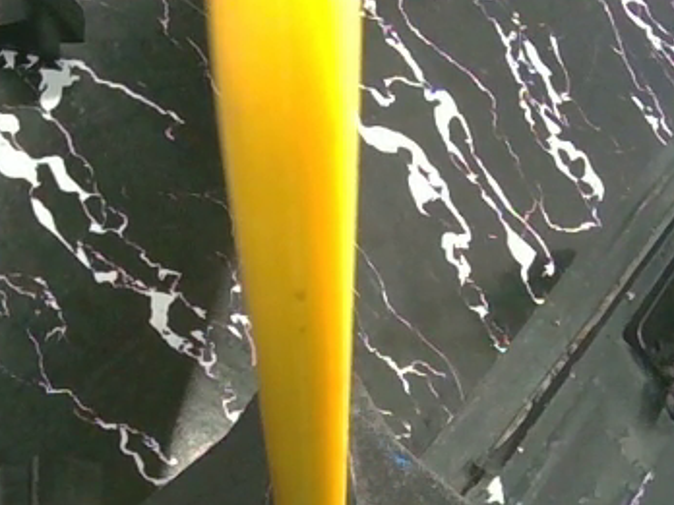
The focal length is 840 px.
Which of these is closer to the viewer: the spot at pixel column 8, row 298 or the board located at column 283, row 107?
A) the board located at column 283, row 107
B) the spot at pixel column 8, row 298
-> A
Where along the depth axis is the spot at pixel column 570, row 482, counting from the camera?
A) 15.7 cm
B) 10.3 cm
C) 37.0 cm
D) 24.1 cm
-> C
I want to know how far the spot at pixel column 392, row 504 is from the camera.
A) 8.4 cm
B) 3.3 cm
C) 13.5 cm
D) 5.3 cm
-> A
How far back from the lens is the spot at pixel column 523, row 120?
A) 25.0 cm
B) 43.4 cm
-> B
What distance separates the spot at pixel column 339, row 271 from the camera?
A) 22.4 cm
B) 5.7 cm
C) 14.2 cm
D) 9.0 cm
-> B
